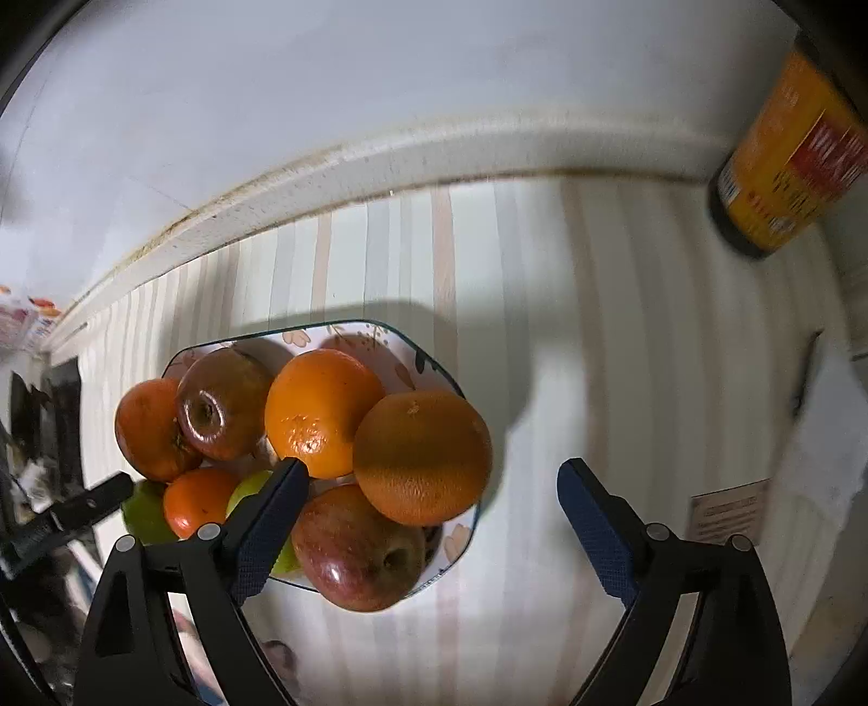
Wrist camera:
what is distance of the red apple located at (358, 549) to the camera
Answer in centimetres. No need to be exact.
Around 12cm
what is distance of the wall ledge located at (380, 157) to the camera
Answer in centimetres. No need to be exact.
Around 17cm
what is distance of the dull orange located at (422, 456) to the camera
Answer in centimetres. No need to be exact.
Around 11cm
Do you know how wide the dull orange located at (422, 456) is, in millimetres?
Around 51mm
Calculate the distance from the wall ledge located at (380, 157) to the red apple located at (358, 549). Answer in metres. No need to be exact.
Around 0.20m
